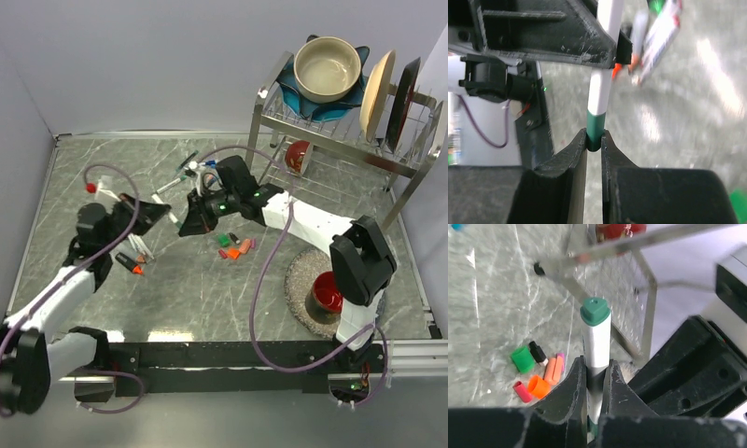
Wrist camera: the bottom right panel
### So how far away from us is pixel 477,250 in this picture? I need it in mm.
323mm

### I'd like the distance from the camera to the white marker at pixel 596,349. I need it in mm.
114mm

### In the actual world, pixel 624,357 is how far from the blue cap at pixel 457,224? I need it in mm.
480mm

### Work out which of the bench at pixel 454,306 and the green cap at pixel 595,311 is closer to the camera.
The green cap

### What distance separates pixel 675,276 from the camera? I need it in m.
0.83m

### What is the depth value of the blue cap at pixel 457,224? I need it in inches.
12in

